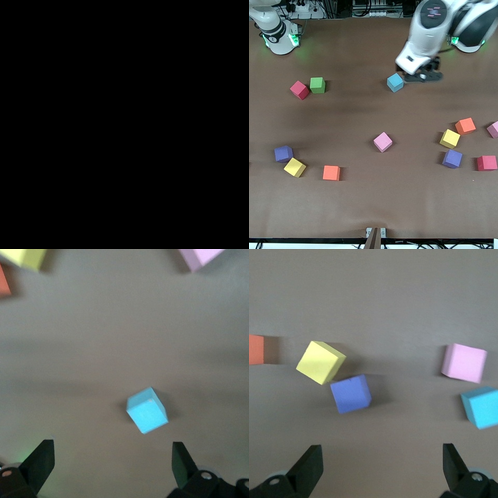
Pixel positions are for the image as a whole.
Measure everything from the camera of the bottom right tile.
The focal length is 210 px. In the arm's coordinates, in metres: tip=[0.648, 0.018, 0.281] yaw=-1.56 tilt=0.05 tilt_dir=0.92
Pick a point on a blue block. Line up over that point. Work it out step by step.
Blue block: at (484, 406)
Going straight down, the gripper lands at: (395, 387)
Offset right in the picture ≈ 0.171 m
Offset up in the picture ≈ -0.030 m
Picture right, in the arm's axes = (cos(yaw), sin(yaw)) = (cos(-1.56), sin(-1.56)) = (0.011, -1.000)
Picture up, in the arm's axes = (-sin(yaw), cos(yaw)) = (1.000, 0.011)
Move = offset right × picture right + offset up × picture up = 0.171 × (0.011, -1.000) + (-0.030) × (1.000, 0.011) = (-0.028, -0.171) m
Goal = tip + move = (0.648, 0.018) + (-0.028, -0.171) = (0.620, -0.153) m
Distance to move = √((-0.028)² + (-0.171)²) = 0.173 m
Lined up already (within 0.02 m)? 0.173 ≥ 0.02, so no
